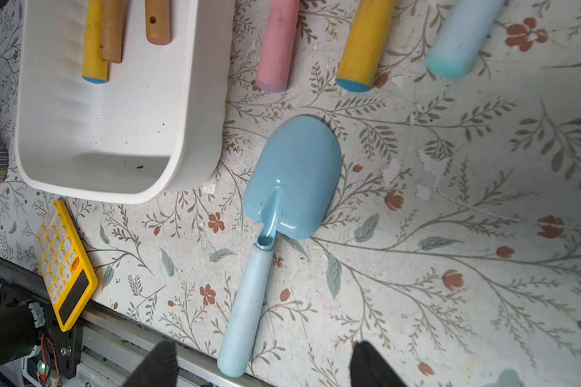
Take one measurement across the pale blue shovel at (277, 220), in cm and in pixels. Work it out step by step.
Physical size ≈ 19.7 cm
Edges: (218, 362), (319, 120)
Size in pixels = √((319 − 218)² + (362 − 120)²) = 262 px
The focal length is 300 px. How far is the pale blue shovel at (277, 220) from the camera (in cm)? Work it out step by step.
Distance = focal length × physical size / size in pixels = 300 × 19.7 / 262 = 22.6 cm
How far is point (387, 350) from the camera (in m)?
0.20
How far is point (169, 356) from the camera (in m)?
0.09
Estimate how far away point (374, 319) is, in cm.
21.0
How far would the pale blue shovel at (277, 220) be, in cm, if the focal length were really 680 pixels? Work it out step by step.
Distance = focal length × physical size / size in pixels = 680 × 19.7 / 262 = 51.1 cm
